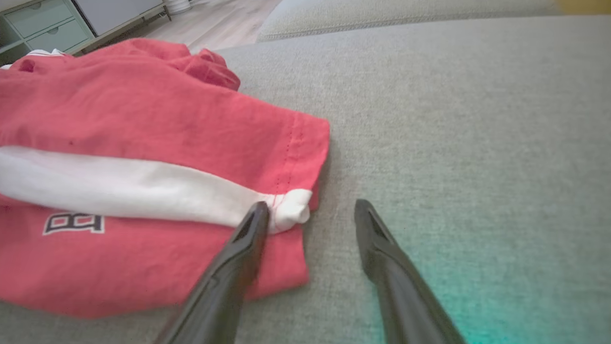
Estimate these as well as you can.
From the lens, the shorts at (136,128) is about 107 millimeters away.
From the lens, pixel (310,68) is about 206 millimeters away.
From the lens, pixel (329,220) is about 104 millimeters away.
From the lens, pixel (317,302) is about 84 millimeters away.
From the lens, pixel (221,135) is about 113 millimeters away.
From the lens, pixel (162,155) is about 104 millimeters away.
